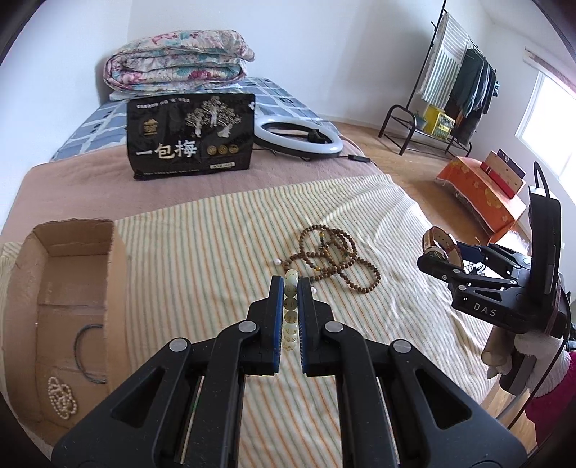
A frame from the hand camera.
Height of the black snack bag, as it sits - 13.3 cm
